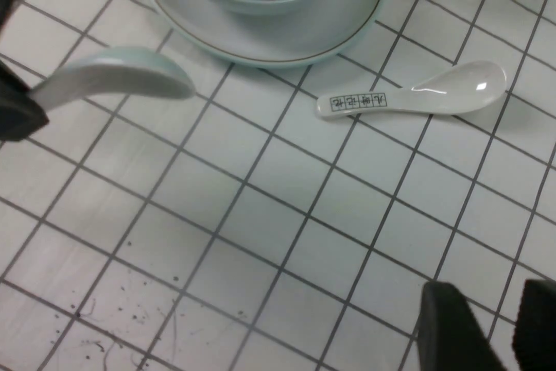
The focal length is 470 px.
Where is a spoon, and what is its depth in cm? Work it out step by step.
Pixel: (463, 89)
Edges: (336, 117), (505, 79)
Apparent size = √((505 − 336)² + (117 − 79)²) = 173 px
Real size ≈ 12.2 cm
Distance = focal length × real size ÷ apparent size = 470 × 12.2 ÷ 173 = 33.1 cm
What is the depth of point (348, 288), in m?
0.31
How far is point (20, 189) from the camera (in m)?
0.29
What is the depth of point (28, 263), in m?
0.28
